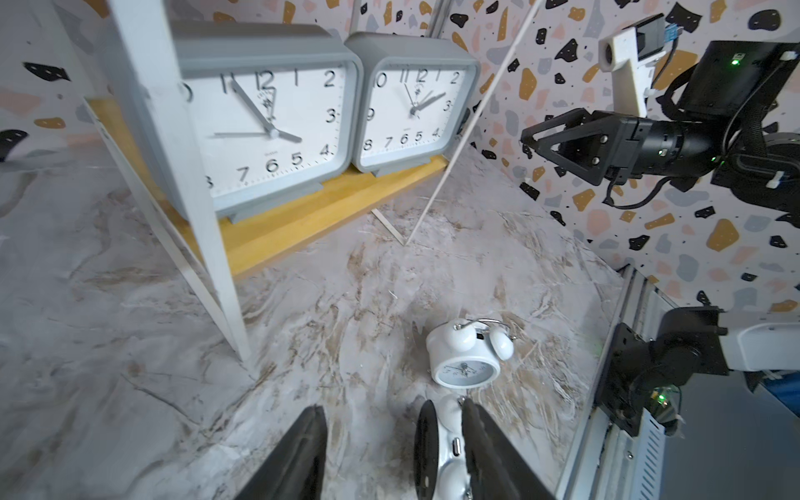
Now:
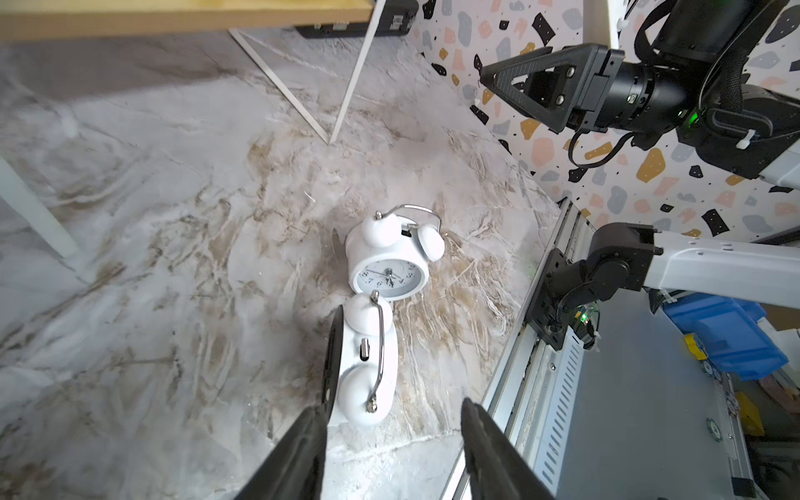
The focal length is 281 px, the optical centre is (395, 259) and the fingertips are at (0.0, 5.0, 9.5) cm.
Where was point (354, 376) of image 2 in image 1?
[451, 470]
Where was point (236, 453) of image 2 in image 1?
out of view
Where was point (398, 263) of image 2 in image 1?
[474, 362]
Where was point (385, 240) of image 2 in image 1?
[464, 346]
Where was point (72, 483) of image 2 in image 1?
out of view
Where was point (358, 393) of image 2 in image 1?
[456, 486]
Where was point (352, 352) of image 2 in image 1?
[446, 448]
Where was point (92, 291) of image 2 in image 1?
[257, 385]
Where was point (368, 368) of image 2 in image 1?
[461, 464]
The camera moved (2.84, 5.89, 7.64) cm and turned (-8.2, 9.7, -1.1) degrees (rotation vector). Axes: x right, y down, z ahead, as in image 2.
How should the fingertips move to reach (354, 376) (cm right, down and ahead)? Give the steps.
In image 1: (451, 470)
Lens distortion: small
Corrected for the turn = (451, 470) rotated by (8.2, -9.7, 1.1) degrees = (397, 410)
Disparity in x = 397 - 354 = 43 px
Pixels from centre = 397 - 395 = 2 px
Depth = (focal length · move right - pixels from centre · move ahead) / disparity = (281 · 2.84 - 2 · 7.64) / 43 = (798.04 - 15.28) / 43 = 782.76 / 43 = 18.2 cm
Right of the camera ≈ -2.6 cm
Down from the camera ≈ 7.0 cm
From the fingertips = (right, down, depth) - fingertips = (-2.6, 7.0, 18.2) - (0.0, 5.0, 9.5) = (-2.6, 2.0, 8.7) cm
If I closed now, would that point be between the fingertips? no
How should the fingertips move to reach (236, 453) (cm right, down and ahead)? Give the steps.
In image 1: out of view, so can't triangulate
Depth by eye ≈ 20.9 cm
Right of the camera ≈ -11.9 cm
Down from the camera ≈ 13.5 cm
From the fingertips = (right, down, depth) - fingertips = (-11.9, 13.5, 20.9) - (0.0, 5.0, 9.5) = (-11.9, 8.5, 11.4) cm
If I closed now, would that point be between the fingertips? no
